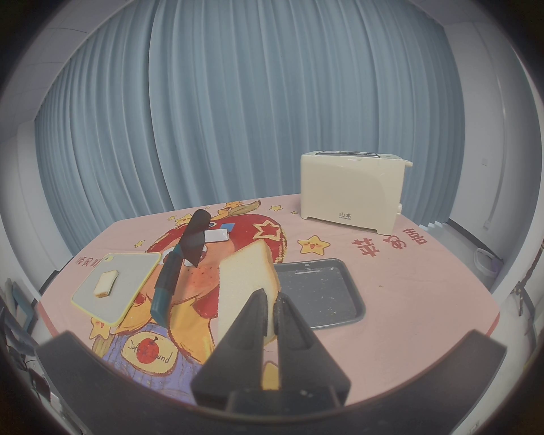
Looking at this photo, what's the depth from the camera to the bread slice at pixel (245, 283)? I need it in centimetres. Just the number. 9.9
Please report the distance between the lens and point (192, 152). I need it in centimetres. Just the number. 88.1
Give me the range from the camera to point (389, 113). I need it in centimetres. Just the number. 76.6
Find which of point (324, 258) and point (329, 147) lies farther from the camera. point (329, 147)
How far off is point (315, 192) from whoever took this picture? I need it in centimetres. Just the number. 32.6
